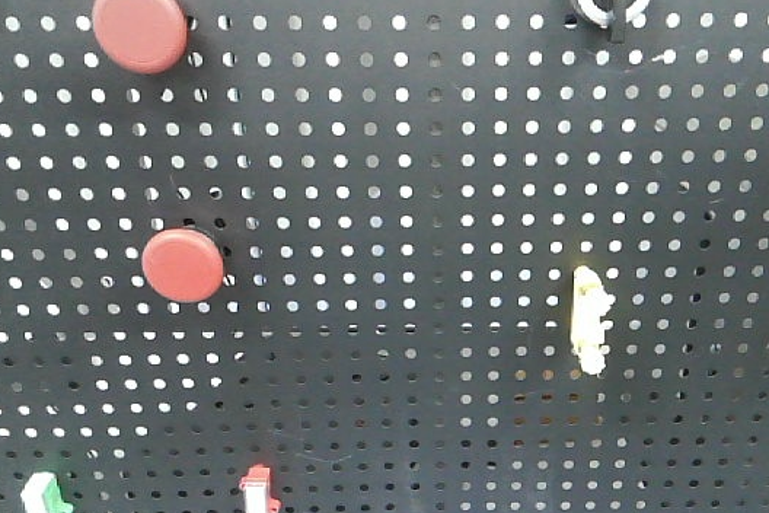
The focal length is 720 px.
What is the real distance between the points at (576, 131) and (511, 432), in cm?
17.8
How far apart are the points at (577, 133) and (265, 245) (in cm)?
16.8
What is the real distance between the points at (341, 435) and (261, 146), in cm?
17.3
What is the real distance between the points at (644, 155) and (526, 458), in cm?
19.0
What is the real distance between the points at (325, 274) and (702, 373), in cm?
22.3
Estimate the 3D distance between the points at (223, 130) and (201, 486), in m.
0.219
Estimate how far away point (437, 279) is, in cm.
38.9
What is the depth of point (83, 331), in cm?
39.4
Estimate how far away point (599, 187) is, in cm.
36.6
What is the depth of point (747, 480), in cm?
45.3
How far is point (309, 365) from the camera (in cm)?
40.6
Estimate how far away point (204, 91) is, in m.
0.341
